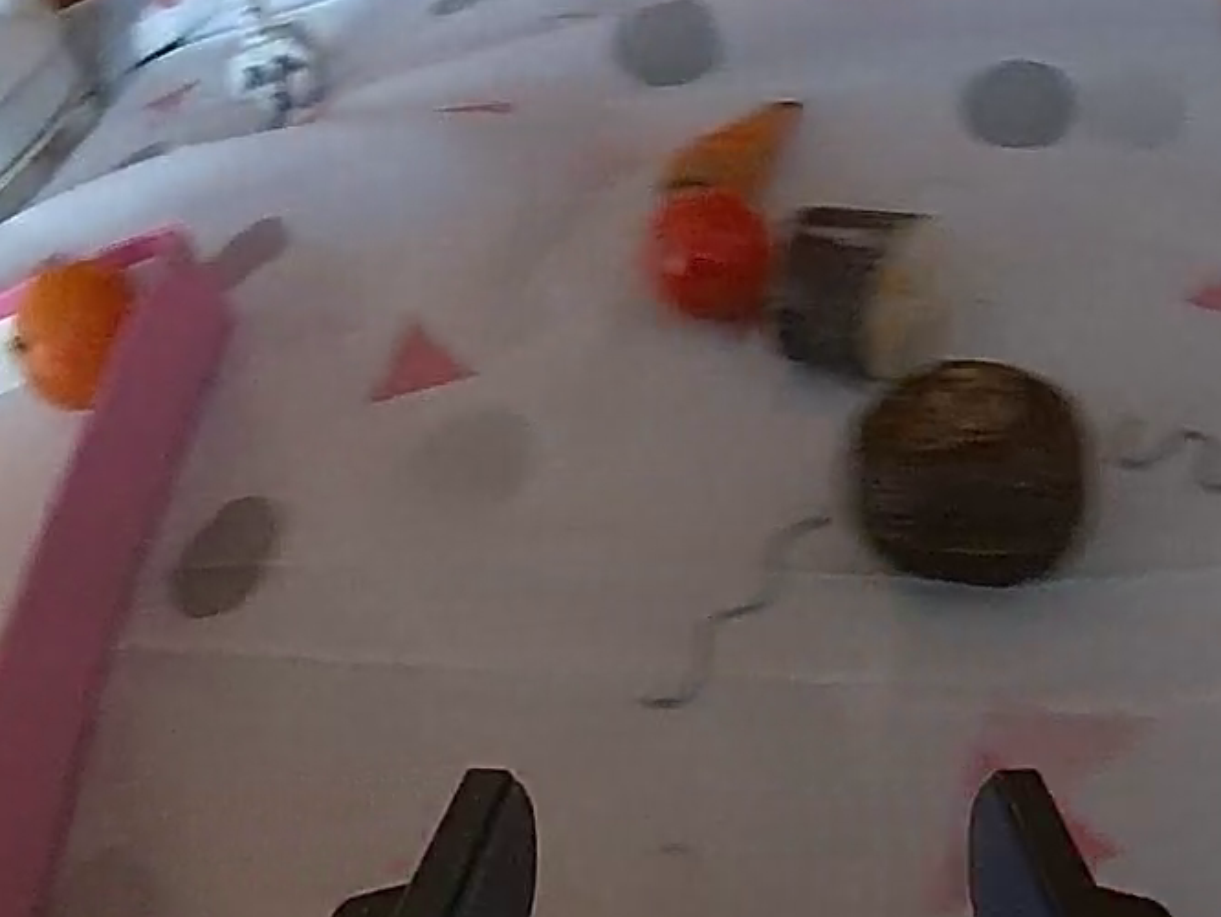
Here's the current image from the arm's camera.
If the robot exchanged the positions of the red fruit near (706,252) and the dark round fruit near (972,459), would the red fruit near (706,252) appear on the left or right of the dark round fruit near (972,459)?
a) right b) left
a
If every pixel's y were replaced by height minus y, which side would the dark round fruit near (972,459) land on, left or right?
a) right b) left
a
